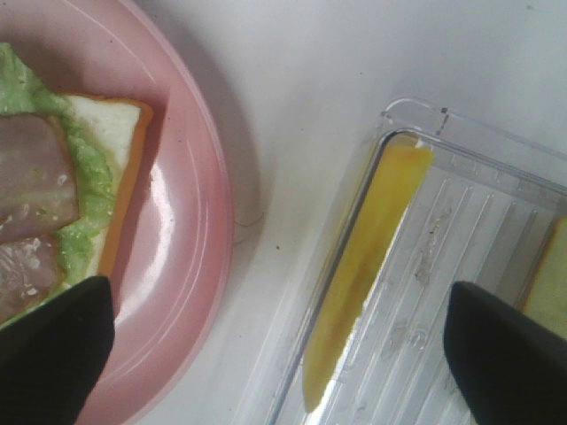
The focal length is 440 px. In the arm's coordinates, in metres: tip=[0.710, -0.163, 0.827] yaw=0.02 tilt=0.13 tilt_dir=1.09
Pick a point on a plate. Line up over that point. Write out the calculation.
Plate: at (87, 46)
Spot straight below the gripper: (269, 220)
Gap right in the image ~ -0.072 m
Gap up in the image ~ 0.073 m
Image right, in the arm's axes = (cos(yaw), sin(yaw)) = (cos(0.02), sin(0.02)) = (1.000, 0.020)
Image up, in the arm's axes = (-sin(yaw), cos(yaw)) = (-0.020, 1.000)
Move = gap right * image right + gap up * image up = -0.072 * (1.000, 0.020) + 0.073 * (-0.020, 1.000) = (-0.073, 0.072) m
Target = tip + move = (0.710, -0.163) + (-0.073, 0.072) = (0.637, -0.091) m
Distance to move = sqrt((-0.073)**2 + 0.072**2) = 0.103 m
Lined up already (within 0.02 m)? 0.103 >= 0.02, so no
